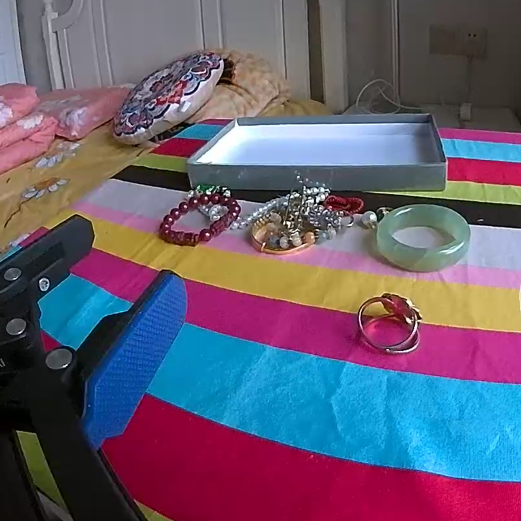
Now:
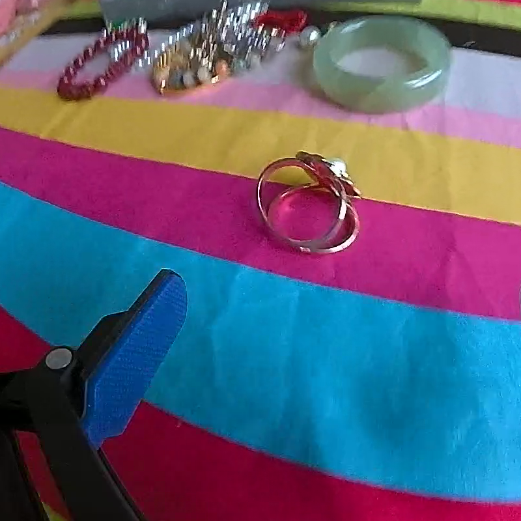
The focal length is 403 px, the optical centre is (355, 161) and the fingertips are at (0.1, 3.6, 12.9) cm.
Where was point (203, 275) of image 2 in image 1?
[321, 369]
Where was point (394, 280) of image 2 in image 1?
[444, 366]
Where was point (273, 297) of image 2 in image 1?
[370, 379]
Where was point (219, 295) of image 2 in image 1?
[334, 380]
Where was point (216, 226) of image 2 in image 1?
[324, 339]
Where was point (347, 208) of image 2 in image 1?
[417, 325]
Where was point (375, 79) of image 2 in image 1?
[422, 249]
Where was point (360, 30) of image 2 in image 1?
[407, 214]
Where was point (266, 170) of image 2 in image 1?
[363, 305]
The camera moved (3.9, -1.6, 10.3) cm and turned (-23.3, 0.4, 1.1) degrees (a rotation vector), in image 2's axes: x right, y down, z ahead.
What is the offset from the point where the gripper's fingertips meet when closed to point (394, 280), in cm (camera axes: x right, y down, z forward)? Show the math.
Same point in image 1: (444, 366)
Lens distortion: too large to triangulate
Depth ≈ 14.2 cm
Right of the camera = (x − centre x) × depth / focal length = (394 − 355) × 14.2 / 403 = 1.4 cm
Down from the camera = (y − centre y) × depth / focal length = (280 − 161) × 14.2 / 403 = 4.2 cm
Offset = (right, down, depth) − fingertips = (1.4, 4.2, 14.2) − (0.1, 3.6, 12.9) = (1.3, 0.6, 1.3) cm
Between the fingers? maybe
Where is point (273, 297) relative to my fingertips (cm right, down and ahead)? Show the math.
Same point in image 1: (370, 379)
Lens distortion: too large to triangulate
Depth ≈ 14.0 cm
Right of the camera ≈ -3.0 cm
Down from the camera ≈ 5.0 cm
Offset = (right, down, depth) − fingertips = (-3.0, 5.0, 14.0) − (0.1, 3.6, 12.9) = (-3.1, 1.4, 1.1) cm
Between the fingers? maybe
